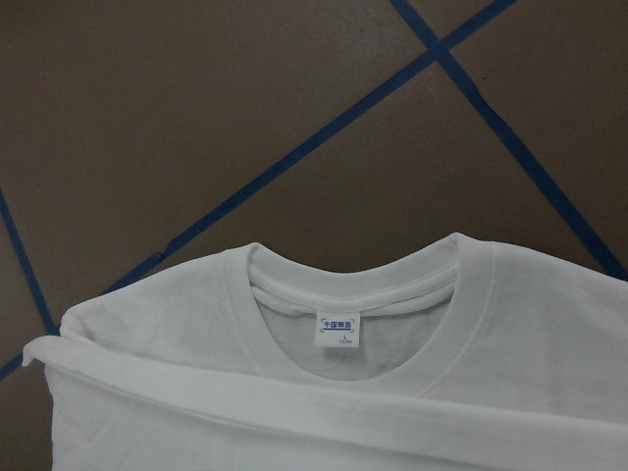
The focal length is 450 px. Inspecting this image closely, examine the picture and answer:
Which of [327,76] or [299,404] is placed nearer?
[299,404]

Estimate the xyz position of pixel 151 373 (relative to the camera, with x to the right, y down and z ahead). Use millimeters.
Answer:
(-127, 109, 354)

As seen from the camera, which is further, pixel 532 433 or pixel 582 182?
pixel 582 182

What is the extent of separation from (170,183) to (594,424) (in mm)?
339

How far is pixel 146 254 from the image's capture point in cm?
37.6

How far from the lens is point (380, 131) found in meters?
0.330

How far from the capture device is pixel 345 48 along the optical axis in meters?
0.348

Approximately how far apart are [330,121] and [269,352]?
0.177m

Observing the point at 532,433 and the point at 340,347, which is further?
the point at 340,347

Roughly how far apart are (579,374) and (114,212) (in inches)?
14.49

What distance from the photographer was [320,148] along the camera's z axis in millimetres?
343

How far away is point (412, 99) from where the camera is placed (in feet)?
1.067

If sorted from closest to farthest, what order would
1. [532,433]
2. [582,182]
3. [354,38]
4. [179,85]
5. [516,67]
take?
[532,433] → [582,182] → [516,67] → [354,38] → [179,85]

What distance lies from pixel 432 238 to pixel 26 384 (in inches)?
14.53

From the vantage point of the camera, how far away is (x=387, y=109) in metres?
0.330

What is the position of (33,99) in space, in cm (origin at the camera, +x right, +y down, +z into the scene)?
(-27.8, -13.3, 44.7)

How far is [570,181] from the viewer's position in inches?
11.23

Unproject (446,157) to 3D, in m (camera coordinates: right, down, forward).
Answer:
(0.091, -0.053, 0.312)

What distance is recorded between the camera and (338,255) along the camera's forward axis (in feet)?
1.071

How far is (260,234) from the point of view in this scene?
0.347m

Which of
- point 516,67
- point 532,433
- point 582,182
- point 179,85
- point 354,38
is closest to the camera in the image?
point 532,433

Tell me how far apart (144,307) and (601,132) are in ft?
1.144

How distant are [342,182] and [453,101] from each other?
0.095 meters
